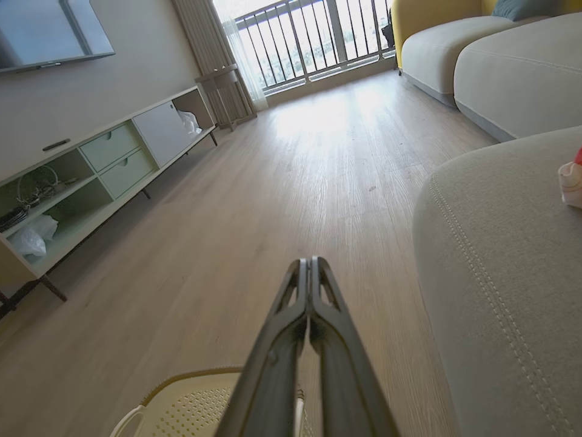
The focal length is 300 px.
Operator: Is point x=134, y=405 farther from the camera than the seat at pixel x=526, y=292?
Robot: Yes.
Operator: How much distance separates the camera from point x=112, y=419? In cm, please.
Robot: 71.0 cm, roughly.
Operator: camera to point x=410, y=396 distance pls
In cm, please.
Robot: I'd estimate 51.9 cm.
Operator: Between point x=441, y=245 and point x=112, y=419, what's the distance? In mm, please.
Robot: Around 823 mm, point to point.
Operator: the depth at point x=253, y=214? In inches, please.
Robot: 53.1 in.
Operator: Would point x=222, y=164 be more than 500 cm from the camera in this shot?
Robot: No.
